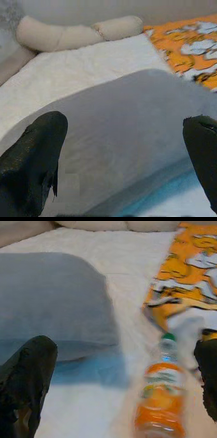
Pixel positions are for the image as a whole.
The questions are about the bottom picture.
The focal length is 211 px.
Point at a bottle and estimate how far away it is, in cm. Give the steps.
Pixel: (163, 407)
Edge pixels: (141, 394), (183, 392)
Apparent size = √((183 − 141)² + (394 − 392)²) = 42 px
Actual size ≈ 5.1 cm
Depth = focal length × actual size / apparent size = 211 × 5.1 / 42 = 25.6 cm
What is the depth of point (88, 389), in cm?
32.2
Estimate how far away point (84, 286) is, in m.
0.32
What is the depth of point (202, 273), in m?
0.60
